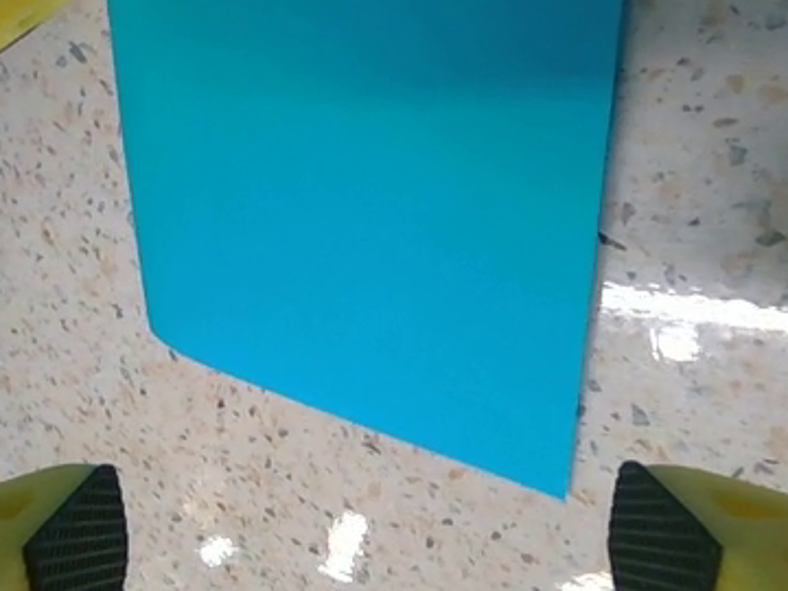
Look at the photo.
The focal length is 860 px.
Required end-effector translation to the paper at (x=375, y=49)?

right 0.1 cm, then up 3.3 cm, then forward 5.8 cm

